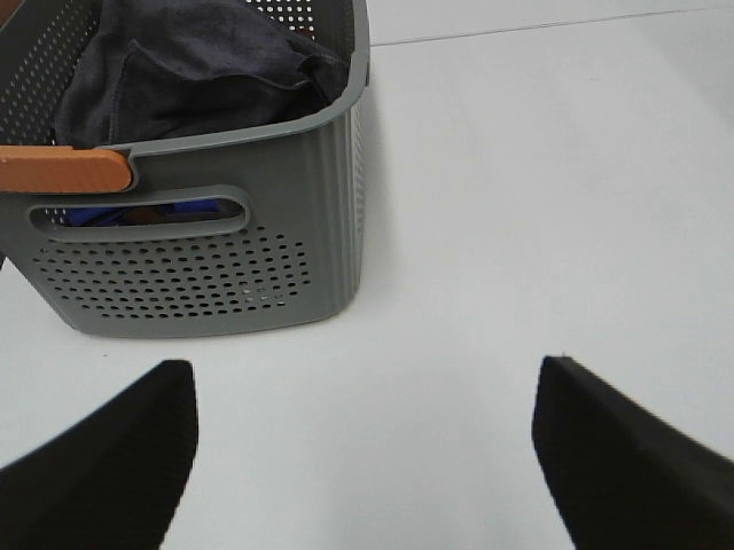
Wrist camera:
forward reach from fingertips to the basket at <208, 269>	230 mm.
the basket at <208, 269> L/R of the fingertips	Left.
